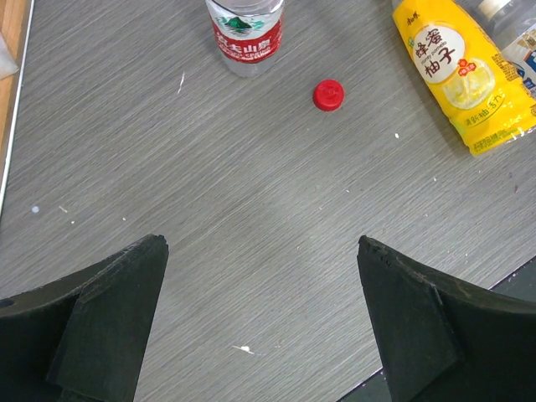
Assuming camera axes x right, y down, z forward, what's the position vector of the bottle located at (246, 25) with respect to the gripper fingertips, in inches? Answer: [-0.5, -6.0, 3.9]
